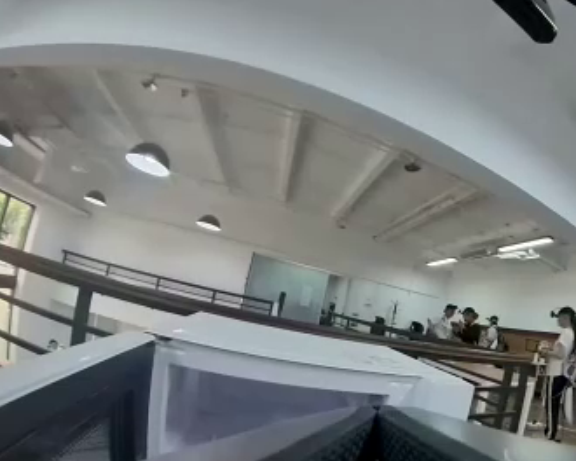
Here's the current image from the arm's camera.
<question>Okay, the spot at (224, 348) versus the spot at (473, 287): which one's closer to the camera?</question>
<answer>spot at (224, 348)</answer>
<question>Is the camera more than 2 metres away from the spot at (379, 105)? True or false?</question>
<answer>False.</answer>
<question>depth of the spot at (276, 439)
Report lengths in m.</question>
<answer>0.07</answer>
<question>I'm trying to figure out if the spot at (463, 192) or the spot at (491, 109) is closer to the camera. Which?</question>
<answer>spot at (491, 109)</answer>
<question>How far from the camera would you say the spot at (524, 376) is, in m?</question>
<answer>1.07</answer>
